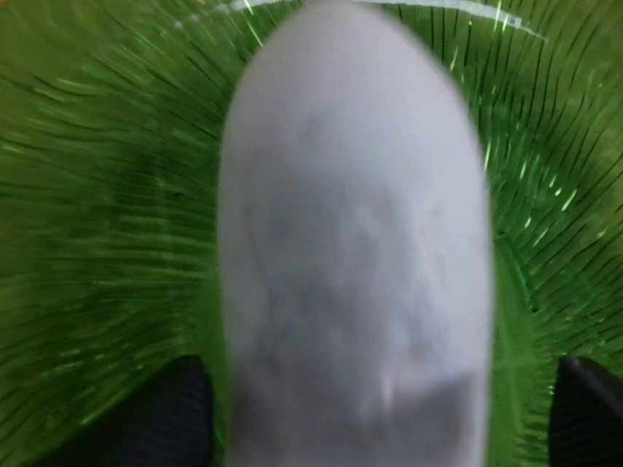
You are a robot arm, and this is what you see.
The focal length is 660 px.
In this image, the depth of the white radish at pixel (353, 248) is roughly 11.3 centimetres.
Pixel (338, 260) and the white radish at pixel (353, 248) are 0.3 centimetres apart.
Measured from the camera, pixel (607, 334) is 19.8 centimetres away.
